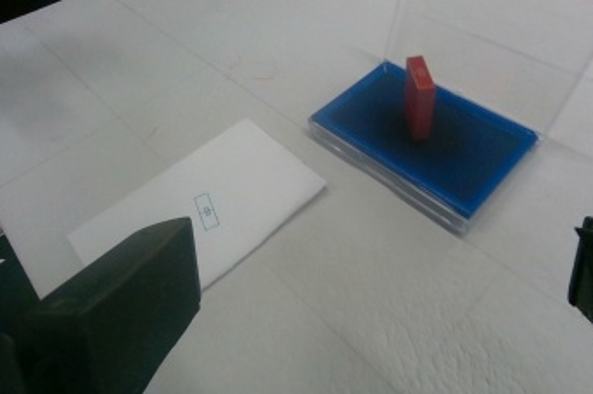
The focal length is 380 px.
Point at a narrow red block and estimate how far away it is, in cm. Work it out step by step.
Pixel: (419, 82)
Edge pixels: (420, 56), (420, 139)
Apparent span = 139 - 56 = 83 px
Real span ≈ 5.2 cm
Distance from the camera = focal length · real span / apparent span = 380 · 5.2 / 83 = 23.8 cm
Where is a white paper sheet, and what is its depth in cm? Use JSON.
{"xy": [241, 185], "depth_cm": 25.8}
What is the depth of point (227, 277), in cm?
22.1
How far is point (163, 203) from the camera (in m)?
0.256
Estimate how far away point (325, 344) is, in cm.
19.5
